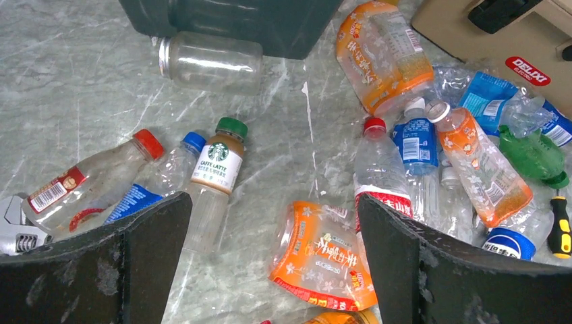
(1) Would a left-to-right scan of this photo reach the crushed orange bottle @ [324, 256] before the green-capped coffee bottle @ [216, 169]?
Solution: no
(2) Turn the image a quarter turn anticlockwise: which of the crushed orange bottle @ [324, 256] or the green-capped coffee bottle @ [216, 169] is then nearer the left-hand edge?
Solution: the green-capped coffee bottle
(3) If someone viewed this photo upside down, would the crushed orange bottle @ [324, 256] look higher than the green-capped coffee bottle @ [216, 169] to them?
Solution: yes
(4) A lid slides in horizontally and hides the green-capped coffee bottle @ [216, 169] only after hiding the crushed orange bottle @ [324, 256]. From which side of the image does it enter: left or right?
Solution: right
